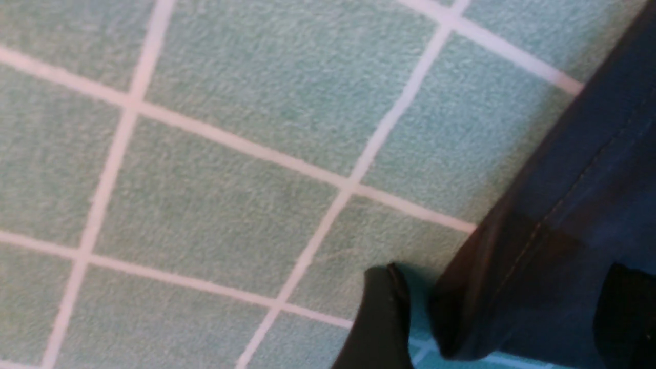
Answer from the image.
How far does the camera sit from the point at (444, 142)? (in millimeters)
104 millimeters
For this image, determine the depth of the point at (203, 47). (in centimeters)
9 centimeters
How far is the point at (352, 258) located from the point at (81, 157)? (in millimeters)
66 millimeters
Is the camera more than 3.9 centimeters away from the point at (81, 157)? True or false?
true
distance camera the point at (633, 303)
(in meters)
0.11 meters
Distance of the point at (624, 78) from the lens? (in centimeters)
10 centimeters
